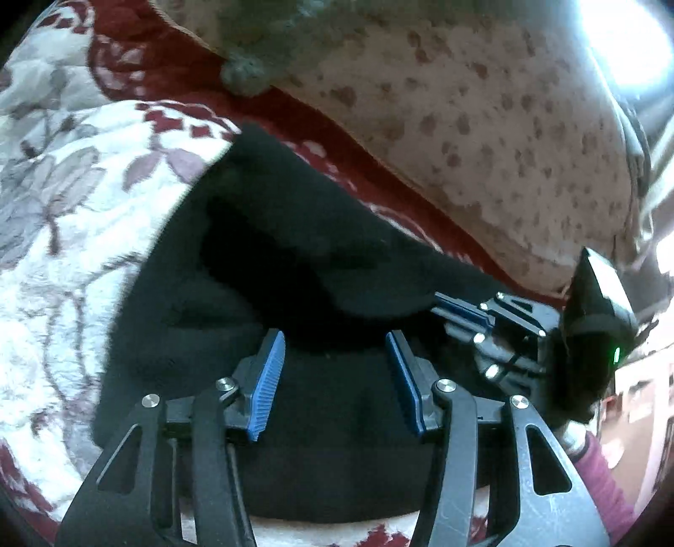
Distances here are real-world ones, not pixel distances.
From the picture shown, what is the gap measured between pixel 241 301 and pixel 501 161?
1.394 ft

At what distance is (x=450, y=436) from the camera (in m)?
0.058

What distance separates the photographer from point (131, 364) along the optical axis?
3.50 inches

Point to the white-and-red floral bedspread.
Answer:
(63, 253)

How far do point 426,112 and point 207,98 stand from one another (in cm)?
26.8

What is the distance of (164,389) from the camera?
3.69 inches

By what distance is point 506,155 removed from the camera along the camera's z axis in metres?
0.322

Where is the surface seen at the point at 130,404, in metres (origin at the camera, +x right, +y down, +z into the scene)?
(-0.093, 0.059, 0.080)

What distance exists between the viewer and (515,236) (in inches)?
15.73

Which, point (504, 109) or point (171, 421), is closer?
point (171, 421)

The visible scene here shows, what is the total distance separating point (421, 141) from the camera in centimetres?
30.2

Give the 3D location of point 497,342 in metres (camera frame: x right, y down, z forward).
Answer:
(0.121, 0.050, 0.160)

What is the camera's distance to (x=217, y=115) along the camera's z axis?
19.9cm

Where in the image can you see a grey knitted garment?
(249, 72)

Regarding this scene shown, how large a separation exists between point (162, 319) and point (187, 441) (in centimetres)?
6.7

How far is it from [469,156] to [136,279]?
40.9 cm

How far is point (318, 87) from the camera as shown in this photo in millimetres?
252

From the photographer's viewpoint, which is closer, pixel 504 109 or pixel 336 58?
pixel 336 58

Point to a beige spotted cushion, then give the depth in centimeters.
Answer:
(485,126), 29.5 centimeters

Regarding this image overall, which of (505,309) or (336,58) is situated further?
(336,58)
